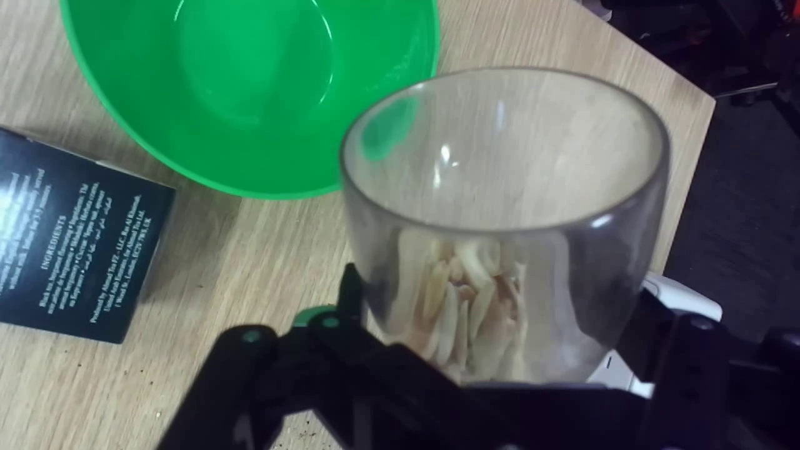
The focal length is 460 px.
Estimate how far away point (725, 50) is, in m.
0.409
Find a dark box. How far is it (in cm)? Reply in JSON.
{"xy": [82, 244], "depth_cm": 18.3}
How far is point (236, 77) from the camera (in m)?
0.255
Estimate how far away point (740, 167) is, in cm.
167.9
